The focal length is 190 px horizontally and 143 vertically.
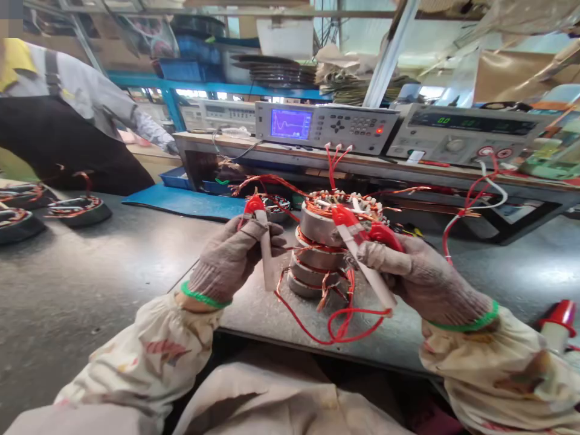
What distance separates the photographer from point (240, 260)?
202mm

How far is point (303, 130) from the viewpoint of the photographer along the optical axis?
0.562 meters

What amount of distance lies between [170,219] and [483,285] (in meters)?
0.949

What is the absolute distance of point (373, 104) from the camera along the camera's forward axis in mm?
793

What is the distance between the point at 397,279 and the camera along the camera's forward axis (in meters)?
0.178

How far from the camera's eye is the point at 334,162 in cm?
51.3

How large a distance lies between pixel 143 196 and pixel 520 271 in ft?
4.261

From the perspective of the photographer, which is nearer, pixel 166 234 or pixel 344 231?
pixel 344 231

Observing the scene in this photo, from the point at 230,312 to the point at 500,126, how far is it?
2.771ft

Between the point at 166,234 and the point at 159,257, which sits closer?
the point at 159,257

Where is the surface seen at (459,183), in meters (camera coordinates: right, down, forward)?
(0.481, -0.127, 0.535)

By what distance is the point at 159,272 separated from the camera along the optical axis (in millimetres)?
459

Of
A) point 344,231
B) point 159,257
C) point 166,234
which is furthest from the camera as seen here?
point 166,234

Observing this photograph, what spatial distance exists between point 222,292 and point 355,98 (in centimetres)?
145.7

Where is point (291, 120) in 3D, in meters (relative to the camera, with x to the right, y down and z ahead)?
(0.006, -0.373, 0.552)

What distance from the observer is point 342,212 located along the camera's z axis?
197 mm

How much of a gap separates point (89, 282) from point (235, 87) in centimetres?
168.3

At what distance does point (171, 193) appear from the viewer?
0.767m

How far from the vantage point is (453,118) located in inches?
18.70

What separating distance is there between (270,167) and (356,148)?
0.536 metres

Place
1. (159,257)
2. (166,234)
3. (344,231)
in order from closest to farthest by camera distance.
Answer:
(344,231), (159,257), (166,234)

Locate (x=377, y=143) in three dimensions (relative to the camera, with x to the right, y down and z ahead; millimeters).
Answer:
(247, -276, 531)
